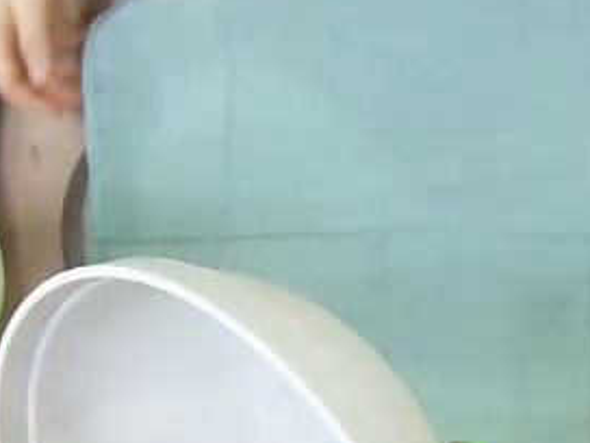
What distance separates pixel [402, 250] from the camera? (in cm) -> 43.0
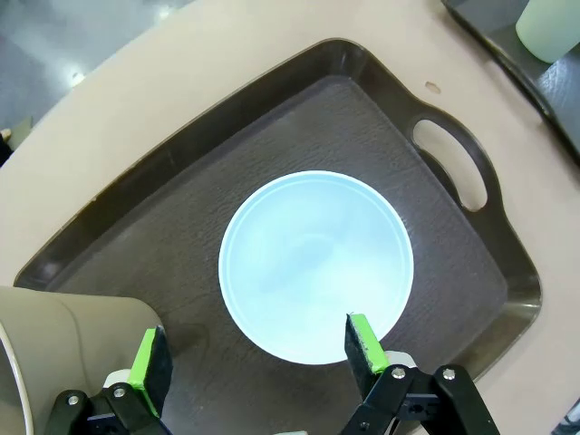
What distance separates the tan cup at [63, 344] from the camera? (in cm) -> 11.6
